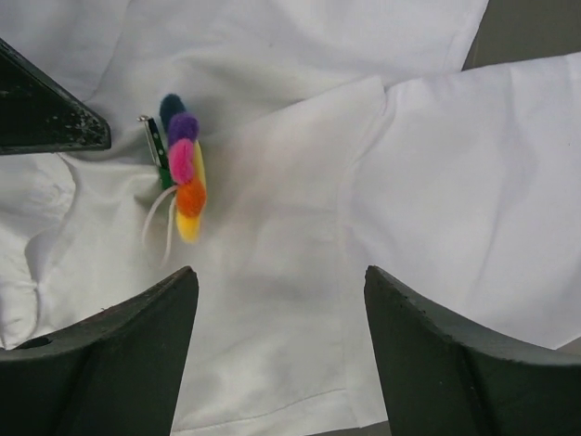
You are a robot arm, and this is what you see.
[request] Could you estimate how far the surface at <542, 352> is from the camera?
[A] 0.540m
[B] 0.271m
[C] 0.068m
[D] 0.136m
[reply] C
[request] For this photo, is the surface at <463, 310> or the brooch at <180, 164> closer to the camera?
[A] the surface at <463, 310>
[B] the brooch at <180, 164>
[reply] B
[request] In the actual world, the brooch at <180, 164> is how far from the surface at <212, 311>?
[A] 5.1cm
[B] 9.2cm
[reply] B
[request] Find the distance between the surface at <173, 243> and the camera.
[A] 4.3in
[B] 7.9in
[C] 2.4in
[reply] B
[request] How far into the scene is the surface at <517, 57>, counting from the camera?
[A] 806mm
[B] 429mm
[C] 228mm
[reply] C
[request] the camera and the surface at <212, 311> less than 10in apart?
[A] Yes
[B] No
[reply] A
